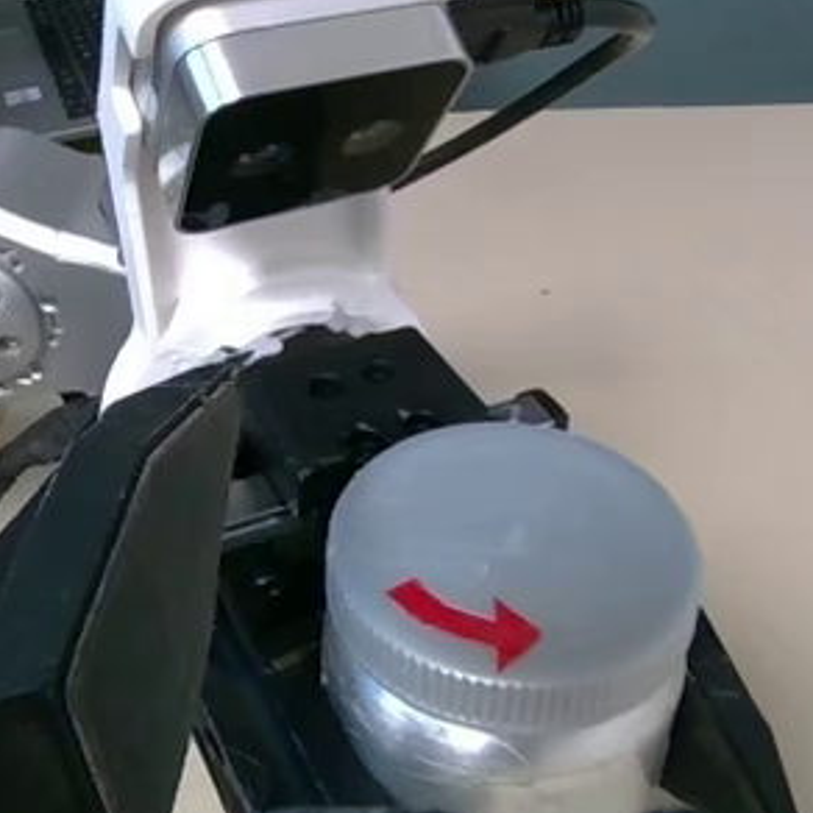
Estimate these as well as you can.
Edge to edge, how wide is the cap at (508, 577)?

About 4.4 cm, judging by the image.

